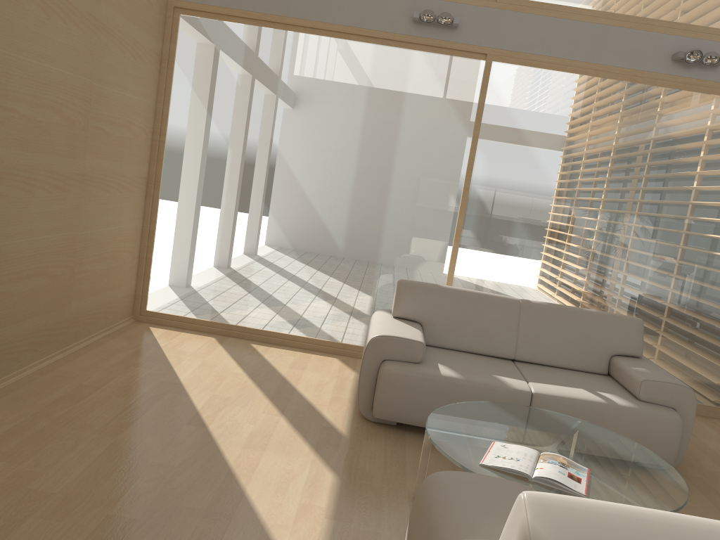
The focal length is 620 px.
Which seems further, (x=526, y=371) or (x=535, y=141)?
(x=535, y=141)

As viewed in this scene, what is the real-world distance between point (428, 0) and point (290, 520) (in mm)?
4046

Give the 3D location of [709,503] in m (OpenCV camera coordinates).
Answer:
(1.99, 1.32, 3.54)

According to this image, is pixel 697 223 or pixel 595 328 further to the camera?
pixel 697 223

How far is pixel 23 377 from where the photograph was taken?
12.4 ft

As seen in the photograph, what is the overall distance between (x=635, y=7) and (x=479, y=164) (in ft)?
5.56

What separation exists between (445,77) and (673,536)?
14.1 feet

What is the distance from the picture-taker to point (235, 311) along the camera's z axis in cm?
540

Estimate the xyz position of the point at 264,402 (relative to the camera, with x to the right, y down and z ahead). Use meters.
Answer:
(-0.61, 0.85, 3.99)

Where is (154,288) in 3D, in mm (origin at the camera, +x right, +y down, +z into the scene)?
(-1784, 162, 5410)

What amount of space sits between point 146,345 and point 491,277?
282cm

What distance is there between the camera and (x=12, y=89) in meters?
3.27

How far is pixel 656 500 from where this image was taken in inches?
102

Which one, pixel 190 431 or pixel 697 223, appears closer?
pixel 190 431

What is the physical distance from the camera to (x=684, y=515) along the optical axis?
1.39 metres

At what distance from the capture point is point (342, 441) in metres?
3.59

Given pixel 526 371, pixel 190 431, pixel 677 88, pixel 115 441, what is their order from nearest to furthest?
pixel 115 441
pixel 190 431
pixel 526 371
pixel 677 88

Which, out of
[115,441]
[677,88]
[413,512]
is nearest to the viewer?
[413,512]

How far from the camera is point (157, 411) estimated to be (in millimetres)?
3590

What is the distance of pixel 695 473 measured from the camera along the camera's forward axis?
396cm

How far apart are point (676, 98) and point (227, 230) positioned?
12.5ft

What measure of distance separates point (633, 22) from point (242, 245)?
3.62 metres

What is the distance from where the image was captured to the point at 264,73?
5.13 meters
